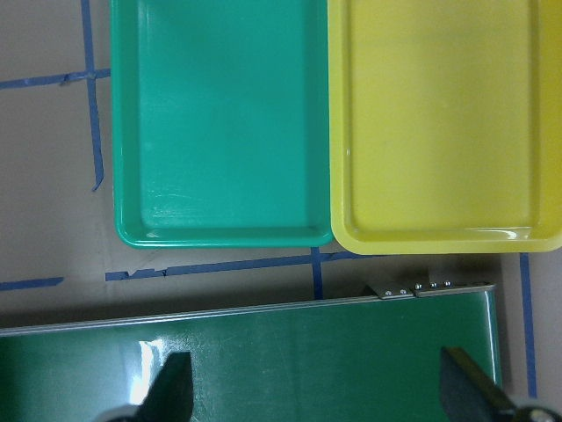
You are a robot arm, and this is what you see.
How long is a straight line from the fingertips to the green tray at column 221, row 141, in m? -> It measures 0.349m.
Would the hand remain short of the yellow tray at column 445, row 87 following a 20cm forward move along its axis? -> Yes
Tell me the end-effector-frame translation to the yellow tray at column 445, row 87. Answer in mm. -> Move the gripper 171mm to the right, 163mm up and 321mm forward.
